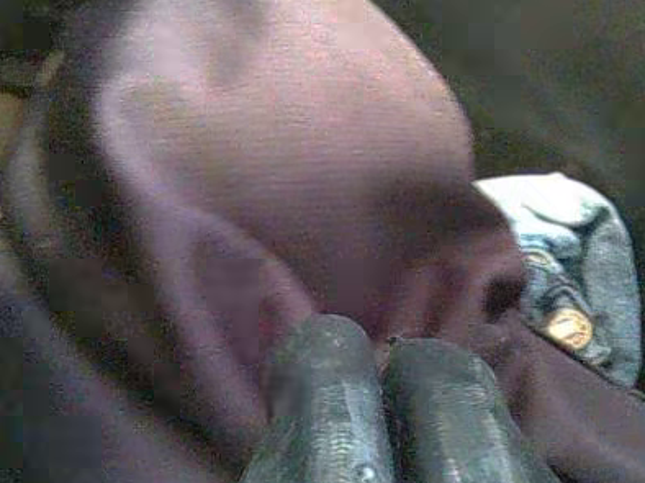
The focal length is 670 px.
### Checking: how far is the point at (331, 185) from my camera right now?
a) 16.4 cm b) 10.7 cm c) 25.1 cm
a

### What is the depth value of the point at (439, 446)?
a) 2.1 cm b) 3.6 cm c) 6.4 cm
c

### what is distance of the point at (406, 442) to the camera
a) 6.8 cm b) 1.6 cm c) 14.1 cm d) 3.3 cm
a

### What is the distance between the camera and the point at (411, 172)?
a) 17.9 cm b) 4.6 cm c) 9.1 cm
a

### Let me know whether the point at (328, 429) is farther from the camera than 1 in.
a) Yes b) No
a

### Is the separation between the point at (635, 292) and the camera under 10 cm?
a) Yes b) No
b

